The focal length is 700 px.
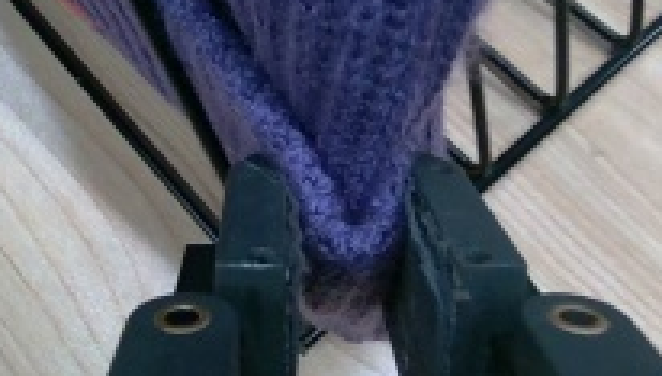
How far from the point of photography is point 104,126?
188mm

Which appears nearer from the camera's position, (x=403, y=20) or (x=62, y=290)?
(x=403, y=20)

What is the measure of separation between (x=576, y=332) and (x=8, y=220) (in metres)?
0.153

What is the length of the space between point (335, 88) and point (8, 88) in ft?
0.485

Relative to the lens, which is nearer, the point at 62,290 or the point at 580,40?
the point at 62,290

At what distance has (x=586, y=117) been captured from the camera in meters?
0.200

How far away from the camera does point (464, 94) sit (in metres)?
0.198

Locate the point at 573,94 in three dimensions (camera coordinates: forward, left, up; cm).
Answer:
(20.0, -6.7, 2.6)

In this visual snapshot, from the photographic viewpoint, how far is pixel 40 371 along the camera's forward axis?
163 mm

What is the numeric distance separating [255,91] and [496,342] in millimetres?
39

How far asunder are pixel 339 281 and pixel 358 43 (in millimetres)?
27

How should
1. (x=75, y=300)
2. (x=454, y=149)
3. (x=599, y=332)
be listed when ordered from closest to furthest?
(x=599, y=332), (x=75, y=300), (x=454, y=149)

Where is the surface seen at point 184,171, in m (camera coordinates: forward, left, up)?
(0.184, 0.039, 0.004)

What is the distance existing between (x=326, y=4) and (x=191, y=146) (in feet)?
0.398

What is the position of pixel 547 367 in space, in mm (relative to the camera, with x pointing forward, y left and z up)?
(63, -19, -16)

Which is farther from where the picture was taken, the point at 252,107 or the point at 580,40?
the point at 580,40

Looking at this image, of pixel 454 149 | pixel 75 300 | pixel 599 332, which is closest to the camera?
pixel 599 332

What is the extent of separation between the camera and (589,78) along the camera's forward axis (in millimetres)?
202

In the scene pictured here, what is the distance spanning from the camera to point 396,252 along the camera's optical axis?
0.270 feet

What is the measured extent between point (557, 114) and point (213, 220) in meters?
0.099

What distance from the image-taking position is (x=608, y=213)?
0.623ft

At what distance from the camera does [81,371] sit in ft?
0.538

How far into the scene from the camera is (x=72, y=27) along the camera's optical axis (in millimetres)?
199
